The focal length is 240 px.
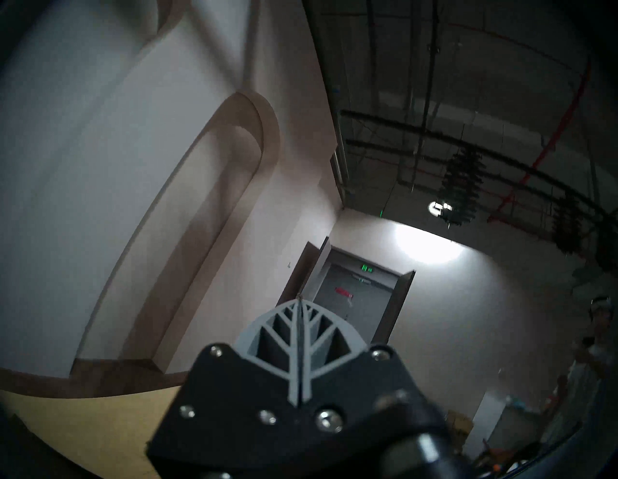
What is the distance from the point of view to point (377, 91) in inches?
148.70

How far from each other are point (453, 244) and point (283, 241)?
3.085m

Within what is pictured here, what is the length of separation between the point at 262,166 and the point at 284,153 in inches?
9.16

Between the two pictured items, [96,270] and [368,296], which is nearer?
[96,270]

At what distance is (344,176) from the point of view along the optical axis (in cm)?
397.2

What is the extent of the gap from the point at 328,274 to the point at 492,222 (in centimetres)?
399.3

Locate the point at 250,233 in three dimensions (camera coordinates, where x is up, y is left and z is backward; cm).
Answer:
(4.1, 47.1, -208.5)

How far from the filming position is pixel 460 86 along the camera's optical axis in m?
2.842

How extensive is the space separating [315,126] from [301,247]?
1854 millimetres

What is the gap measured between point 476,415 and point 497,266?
7.696 ft

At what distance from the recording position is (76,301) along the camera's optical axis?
3.184 ft

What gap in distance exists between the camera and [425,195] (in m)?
4.997

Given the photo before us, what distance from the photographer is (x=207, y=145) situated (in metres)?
1.611

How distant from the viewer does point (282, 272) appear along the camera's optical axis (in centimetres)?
345.2

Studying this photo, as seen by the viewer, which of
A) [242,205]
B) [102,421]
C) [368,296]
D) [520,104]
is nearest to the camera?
[102,421]

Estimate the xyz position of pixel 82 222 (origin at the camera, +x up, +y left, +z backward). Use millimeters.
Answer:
(68, 1009, -918)

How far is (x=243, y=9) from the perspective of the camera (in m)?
1.188

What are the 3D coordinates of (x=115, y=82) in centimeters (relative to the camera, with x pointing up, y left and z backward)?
(70.7, 85.9, -86.6)

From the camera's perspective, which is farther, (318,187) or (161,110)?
(318,187)

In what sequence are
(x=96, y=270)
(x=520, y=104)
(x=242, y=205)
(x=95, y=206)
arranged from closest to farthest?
(x=95, y=206) → (x=96, y=270) → (x=242, y=205) → (x=520, y=104)

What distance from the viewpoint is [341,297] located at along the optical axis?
6.109 m

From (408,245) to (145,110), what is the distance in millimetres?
4170

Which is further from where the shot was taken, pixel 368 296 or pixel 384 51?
pixel 368 296
